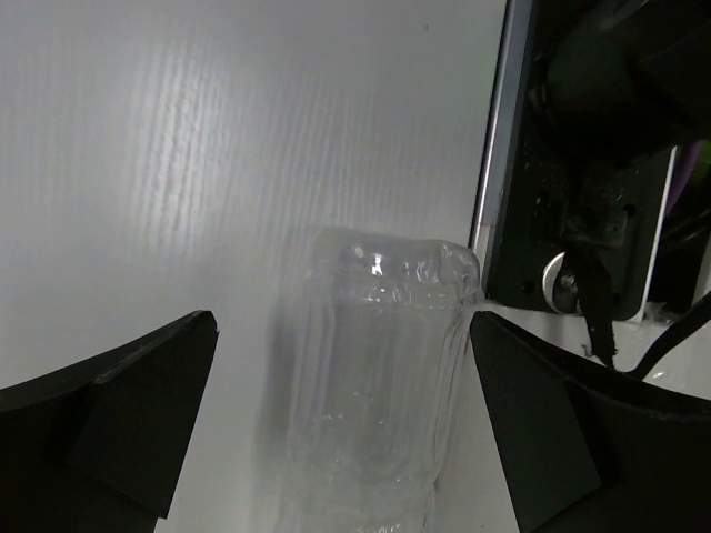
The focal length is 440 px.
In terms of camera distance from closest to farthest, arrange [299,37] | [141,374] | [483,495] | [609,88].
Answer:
[141,374] < [609,88] < [299,37] < [483,495]

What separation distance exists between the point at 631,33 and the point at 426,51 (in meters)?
0.08

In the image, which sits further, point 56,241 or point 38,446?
point 56,241

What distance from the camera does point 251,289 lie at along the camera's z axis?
0.19 meters

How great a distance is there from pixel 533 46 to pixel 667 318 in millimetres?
145

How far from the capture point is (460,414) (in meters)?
0.20

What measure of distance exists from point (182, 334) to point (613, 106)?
15.8 cm

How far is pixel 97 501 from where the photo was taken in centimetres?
8.4

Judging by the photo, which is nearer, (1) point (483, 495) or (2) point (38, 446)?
(2) point (38, 446)

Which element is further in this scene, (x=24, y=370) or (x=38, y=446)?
(x=24, y=370)

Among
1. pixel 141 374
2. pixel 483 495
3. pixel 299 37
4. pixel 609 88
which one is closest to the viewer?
pixel 141 374

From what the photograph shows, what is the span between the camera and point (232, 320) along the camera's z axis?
0.618 feet

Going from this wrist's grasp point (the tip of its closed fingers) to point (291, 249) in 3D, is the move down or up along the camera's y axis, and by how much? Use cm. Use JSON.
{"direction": "up", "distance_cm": 2.6}

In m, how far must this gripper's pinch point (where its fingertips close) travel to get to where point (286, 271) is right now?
0.05

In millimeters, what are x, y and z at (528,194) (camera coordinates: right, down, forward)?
(74, -34, 188)

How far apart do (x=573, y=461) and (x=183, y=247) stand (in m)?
0.16

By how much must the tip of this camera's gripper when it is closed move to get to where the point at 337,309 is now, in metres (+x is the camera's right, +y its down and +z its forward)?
(-0.003, 0.000, 0.040)

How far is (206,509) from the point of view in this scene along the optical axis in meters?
0.20

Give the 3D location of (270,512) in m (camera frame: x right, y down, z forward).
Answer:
(-0.040, 0.110, 0.197)

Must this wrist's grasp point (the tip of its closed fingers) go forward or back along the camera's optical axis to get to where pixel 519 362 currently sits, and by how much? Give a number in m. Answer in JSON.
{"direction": "back", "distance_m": 0.042}

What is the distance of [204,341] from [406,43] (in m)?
0.14

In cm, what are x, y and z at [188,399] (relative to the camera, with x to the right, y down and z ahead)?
(-5.0, 3.7, 12.8)

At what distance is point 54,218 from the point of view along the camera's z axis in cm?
18.1

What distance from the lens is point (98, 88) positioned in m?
0.18

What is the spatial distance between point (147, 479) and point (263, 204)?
113mm

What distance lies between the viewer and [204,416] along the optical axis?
0.19 meters

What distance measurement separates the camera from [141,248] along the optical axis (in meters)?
0.18
